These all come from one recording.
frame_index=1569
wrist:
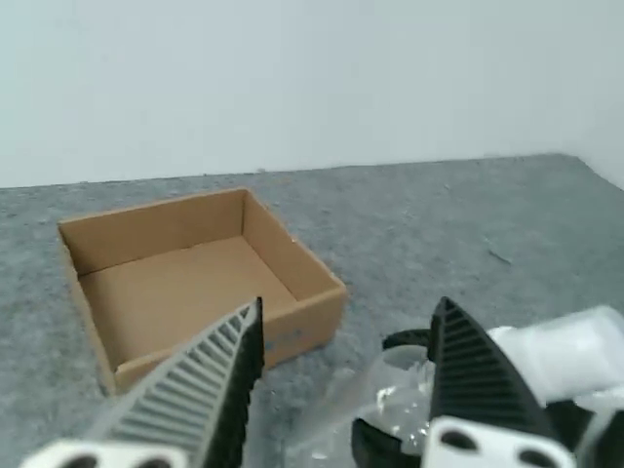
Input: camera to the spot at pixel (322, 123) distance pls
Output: 547 mm
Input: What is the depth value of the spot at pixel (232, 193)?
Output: 399 mm
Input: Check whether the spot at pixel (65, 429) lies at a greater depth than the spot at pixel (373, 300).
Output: no
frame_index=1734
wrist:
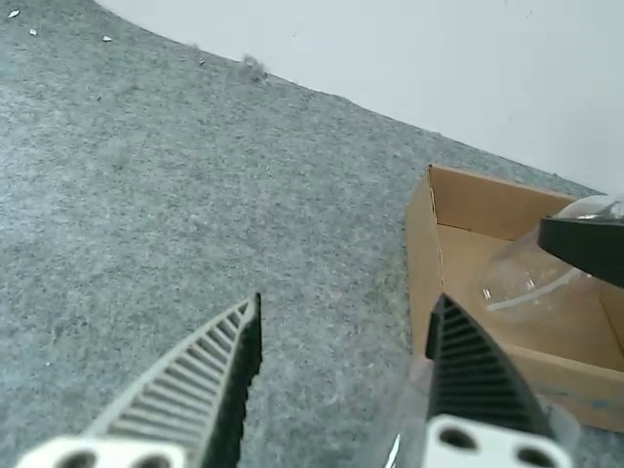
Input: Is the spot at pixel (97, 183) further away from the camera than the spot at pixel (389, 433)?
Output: yes
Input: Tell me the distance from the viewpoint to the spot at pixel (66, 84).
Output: 356 mm
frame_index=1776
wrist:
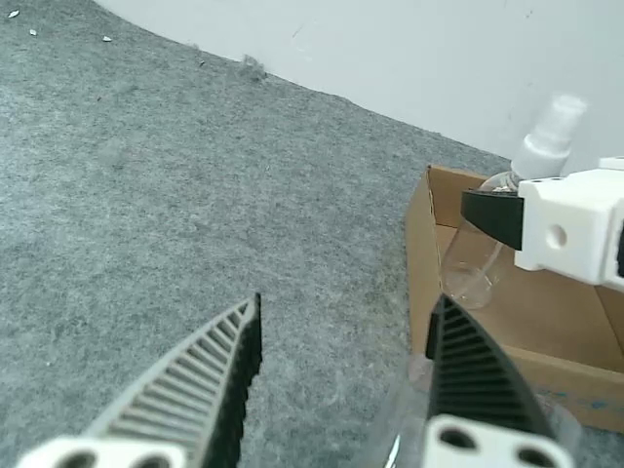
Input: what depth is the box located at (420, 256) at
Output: 293 mm
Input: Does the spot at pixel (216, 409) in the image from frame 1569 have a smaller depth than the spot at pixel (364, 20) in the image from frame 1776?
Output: yes
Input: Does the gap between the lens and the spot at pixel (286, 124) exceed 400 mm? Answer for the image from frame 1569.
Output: yes
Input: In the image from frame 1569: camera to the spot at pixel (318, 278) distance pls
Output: 343 mm
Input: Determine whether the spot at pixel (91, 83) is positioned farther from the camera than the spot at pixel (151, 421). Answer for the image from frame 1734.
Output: yes
